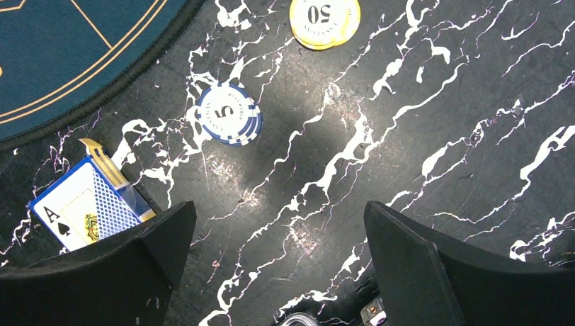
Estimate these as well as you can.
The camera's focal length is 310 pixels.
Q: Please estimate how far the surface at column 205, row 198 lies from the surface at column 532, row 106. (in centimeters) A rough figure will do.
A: About 25cm
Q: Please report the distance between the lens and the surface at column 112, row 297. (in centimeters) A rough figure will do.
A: About 8cm
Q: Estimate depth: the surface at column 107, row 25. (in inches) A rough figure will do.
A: About 9in
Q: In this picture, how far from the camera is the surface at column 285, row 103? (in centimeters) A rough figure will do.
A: About 23cm
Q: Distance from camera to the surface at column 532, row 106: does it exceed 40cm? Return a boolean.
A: False
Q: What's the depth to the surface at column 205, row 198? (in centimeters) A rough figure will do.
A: About 24cm
